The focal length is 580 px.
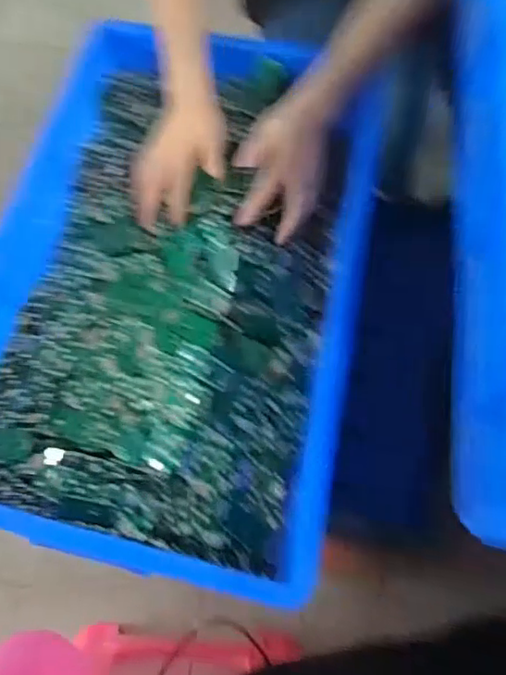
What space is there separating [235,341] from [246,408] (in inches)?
3.03

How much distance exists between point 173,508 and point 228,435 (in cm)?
9.6

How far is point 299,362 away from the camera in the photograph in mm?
688

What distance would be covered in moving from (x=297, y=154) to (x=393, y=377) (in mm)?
425

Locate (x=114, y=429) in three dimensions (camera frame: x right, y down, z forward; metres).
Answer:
(-0.153, 0.096, 0.611)

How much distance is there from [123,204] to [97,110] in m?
0.13

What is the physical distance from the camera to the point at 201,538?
596 millimetres

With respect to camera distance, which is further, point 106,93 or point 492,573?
point 492,573

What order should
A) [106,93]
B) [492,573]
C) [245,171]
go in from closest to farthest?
1. [245,171]
2. [106,93]
3. [492,573]

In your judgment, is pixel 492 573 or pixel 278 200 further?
pixel 492 573

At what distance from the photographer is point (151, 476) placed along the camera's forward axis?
2.008ft

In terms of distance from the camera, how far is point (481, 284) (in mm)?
475

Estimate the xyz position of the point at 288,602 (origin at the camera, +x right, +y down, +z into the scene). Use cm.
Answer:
(2.3, 21.2, 48.8)

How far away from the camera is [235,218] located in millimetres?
696

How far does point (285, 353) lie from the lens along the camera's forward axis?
69.0cm

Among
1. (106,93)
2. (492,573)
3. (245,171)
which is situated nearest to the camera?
(245,171)

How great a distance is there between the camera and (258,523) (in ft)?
2.02

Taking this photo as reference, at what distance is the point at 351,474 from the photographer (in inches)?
39.53

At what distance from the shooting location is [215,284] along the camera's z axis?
67.4 cm

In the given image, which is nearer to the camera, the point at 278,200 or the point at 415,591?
the point at 278,200

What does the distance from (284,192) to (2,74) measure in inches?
57.14

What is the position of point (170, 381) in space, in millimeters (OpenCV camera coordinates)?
(-93, 46, 618)

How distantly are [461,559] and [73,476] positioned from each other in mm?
576
